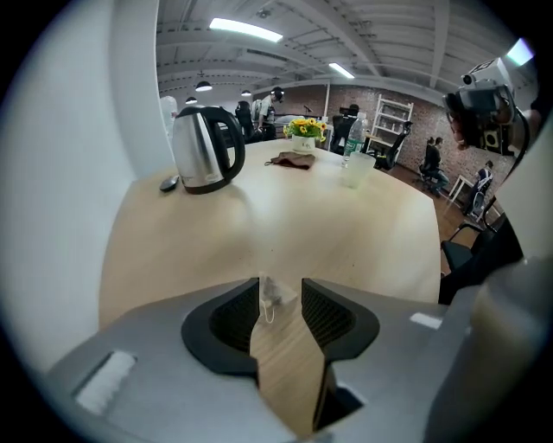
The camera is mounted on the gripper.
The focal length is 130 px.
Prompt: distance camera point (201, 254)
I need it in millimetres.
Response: Approximately 195mm.

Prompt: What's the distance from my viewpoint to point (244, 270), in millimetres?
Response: It's about 181mm away.

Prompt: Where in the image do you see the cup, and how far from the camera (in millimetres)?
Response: (354, 169), 333mm

